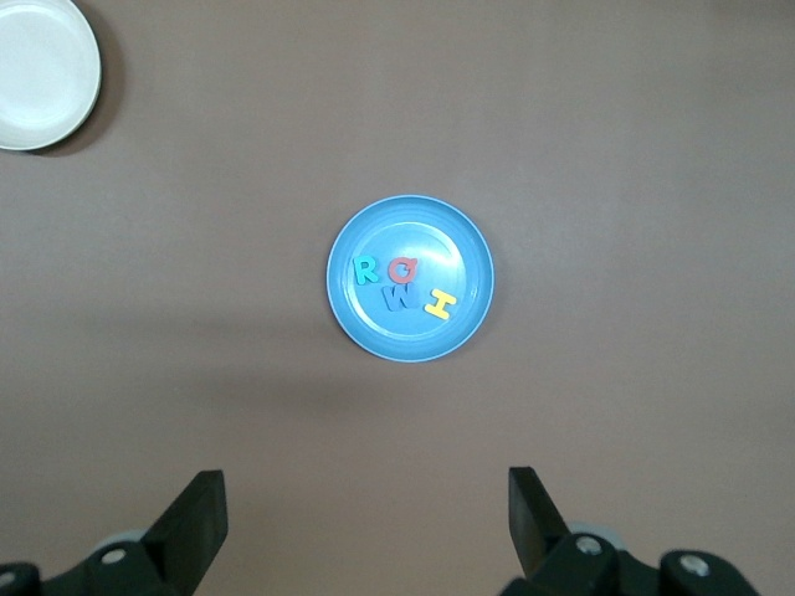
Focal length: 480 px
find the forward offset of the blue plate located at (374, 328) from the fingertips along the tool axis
42.3 cm
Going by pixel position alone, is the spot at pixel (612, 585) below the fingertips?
yes
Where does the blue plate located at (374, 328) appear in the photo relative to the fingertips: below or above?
above
